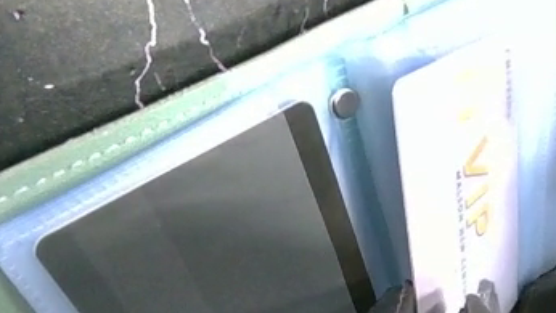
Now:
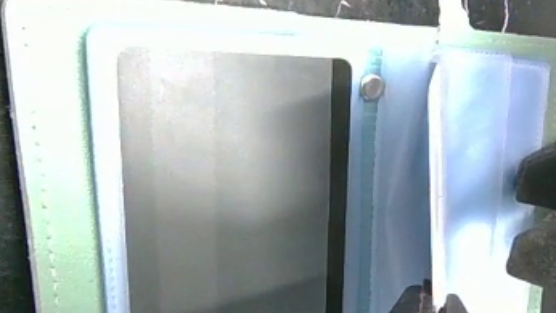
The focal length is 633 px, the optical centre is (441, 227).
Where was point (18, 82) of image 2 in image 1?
out of view
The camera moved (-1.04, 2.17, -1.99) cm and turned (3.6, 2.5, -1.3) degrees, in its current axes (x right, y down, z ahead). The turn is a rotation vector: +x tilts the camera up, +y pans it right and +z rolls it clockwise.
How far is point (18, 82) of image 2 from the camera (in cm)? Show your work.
In image 1: out of view, so can't triangulate
Depth ≈ 11.3 cm
